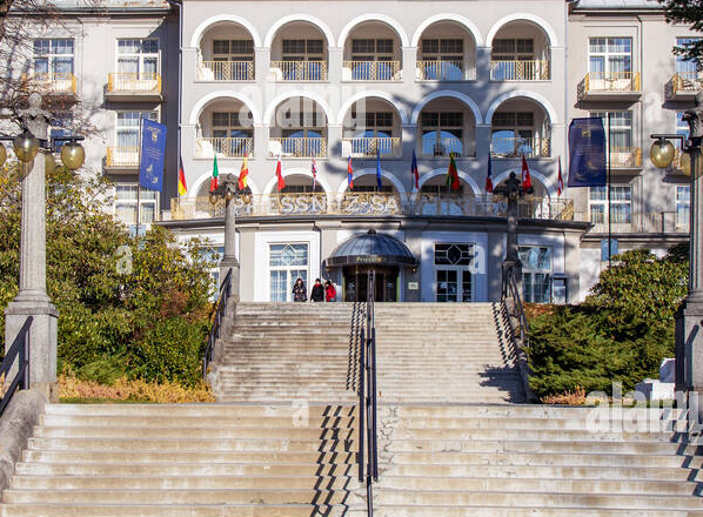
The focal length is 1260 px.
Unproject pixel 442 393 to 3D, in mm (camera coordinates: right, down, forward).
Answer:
(1945, 2870, 27425)

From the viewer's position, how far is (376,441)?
14.5 meters

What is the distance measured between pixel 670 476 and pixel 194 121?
102ft

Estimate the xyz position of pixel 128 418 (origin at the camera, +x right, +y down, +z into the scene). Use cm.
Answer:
(-278, 199, 1576)

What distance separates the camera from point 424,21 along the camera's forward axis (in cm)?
4348

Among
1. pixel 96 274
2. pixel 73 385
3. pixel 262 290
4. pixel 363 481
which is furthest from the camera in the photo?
pixel 262 290

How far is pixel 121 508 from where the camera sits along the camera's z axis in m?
13.9

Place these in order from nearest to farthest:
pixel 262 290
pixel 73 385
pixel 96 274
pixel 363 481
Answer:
1. pixel 363 481
2. pixel 73 385
3. pixel 96 274
4. pixel 262 290

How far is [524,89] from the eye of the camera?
142ft

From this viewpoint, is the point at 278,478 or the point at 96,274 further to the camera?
the point at 96,274

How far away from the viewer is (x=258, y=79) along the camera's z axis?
144ft

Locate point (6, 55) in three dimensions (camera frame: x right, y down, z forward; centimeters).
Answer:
(-1299, -761, 4652)

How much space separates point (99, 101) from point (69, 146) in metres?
31.5

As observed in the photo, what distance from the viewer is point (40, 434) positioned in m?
15.4

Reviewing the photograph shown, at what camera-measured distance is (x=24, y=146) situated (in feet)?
52.7

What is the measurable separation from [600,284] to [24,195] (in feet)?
46.1

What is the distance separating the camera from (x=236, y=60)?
4515 centimetres

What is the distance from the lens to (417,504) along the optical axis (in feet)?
45.9

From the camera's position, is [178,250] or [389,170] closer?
[178,250]

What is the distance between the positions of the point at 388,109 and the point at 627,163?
9335 mm

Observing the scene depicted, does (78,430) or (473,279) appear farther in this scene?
(473,279)

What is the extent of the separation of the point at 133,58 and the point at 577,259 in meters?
18.3

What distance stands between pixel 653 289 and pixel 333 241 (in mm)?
17283
